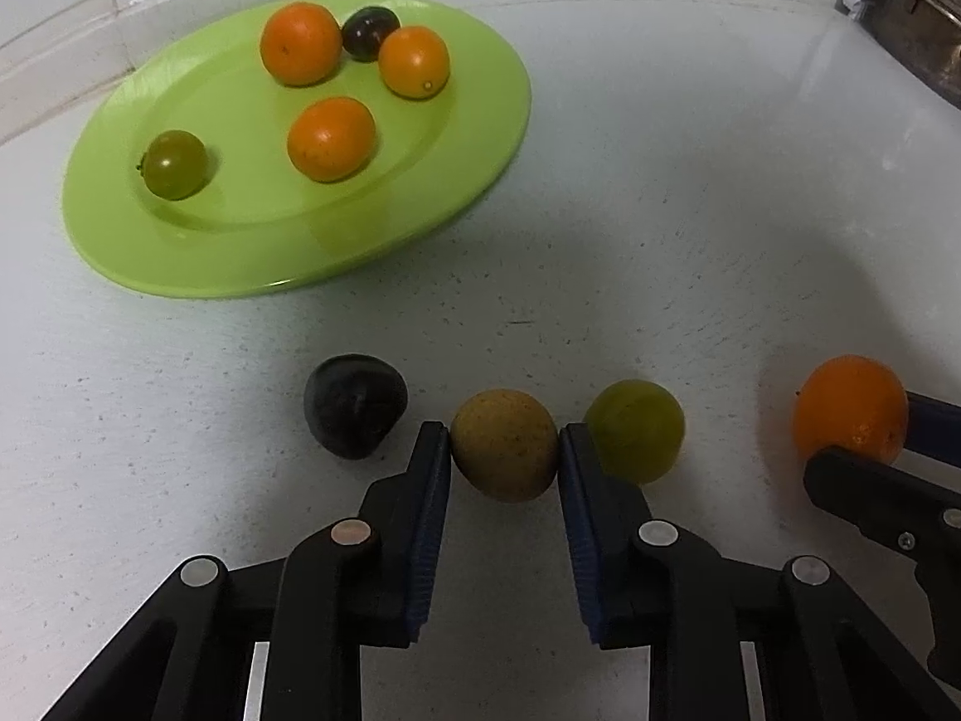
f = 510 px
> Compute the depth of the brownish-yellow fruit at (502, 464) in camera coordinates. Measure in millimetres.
The camera is 108 millimetres from the brownish-yellow fruit at (502, 464).
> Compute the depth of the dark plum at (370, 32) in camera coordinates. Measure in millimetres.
The camera is 217 millimetres from the dark plum at (370, 32).
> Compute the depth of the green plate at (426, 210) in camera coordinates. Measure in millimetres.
The camera is 161 millimetres from the green plate at (426, 210).
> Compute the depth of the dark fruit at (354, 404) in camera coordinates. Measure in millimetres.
The camera is 121 millimetres from the dark fruit at (354, 404).
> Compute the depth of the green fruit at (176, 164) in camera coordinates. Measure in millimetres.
The camera is 161 millimetres from the green fruit at (176, 164).
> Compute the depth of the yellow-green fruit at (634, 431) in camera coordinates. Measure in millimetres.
The camera is 123 millimetres from the yellow-green fruit at (634, 431).
